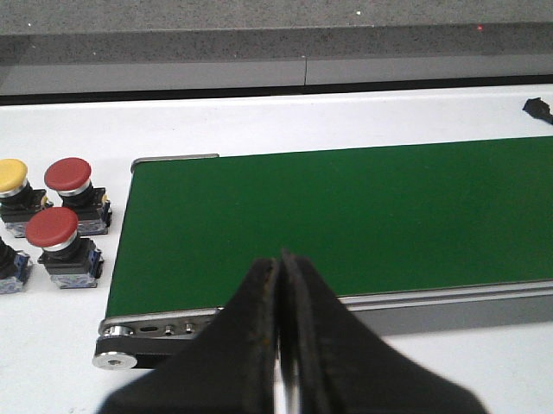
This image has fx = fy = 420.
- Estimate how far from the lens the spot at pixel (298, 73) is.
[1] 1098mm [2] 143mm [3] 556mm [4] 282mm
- 3
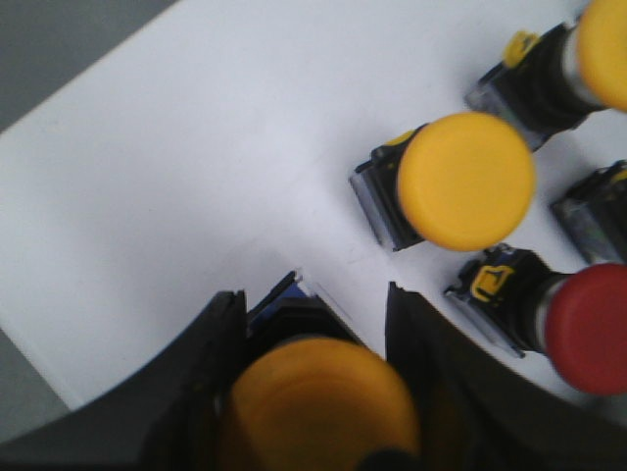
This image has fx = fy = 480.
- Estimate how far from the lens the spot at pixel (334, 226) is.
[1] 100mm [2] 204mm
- 2
